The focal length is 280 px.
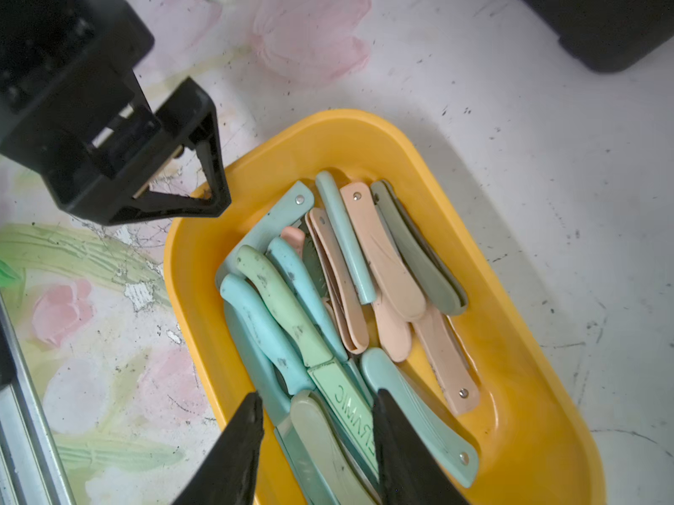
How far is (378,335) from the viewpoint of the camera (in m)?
0.21

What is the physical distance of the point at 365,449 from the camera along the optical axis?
0.582ft

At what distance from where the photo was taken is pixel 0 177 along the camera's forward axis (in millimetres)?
254

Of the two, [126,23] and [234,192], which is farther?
[234,192]

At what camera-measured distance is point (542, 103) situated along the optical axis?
222mm

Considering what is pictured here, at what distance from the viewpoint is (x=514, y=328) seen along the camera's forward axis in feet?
0.48

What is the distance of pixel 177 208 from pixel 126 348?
0.16 metres

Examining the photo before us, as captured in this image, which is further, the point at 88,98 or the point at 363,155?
the point at 363,155

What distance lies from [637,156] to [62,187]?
335 mm

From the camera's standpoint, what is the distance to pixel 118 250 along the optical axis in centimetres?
23.7

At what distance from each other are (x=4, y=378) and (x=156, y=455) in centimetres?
15.7

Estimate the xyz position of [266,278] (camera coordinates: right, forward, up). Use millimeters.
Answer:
(-46, 178, -16)

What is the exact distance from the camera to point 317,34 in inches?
9.48

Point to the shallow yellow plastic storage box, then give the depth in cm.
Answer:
(534, 393), 16.0 cm

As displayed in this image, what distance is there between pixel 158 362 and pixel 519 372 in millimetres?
258

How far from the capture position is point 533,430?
176mm

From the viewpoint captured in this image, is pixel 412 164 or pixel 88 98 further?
pixel 412 164

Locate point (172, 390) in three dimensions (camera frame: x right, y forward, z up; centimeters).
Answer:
(-13.6, 22.3, -10.6)
